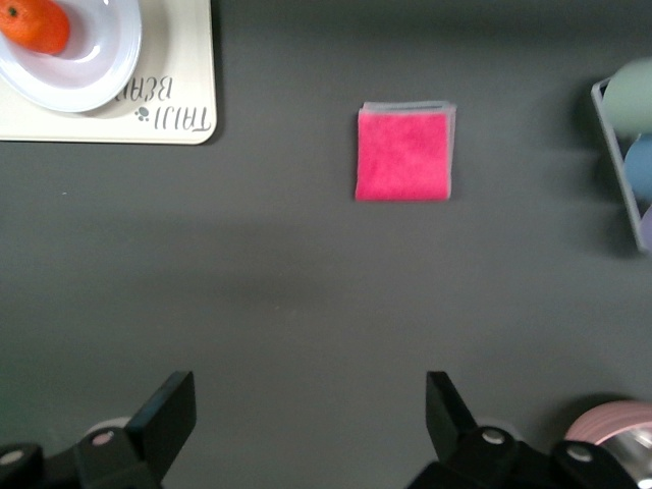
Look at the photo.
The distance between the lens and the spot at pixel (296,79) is twenty inches.
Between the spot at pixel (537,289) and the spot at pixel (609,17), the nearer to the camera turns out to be the spot at pixel (609,17).
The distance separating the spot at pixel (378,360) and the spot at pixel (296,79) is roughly sixteen inches.
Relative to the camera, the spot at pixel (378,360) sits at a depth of twenty-three inches.
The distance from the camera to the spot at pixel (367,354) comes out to twenty-three inches.
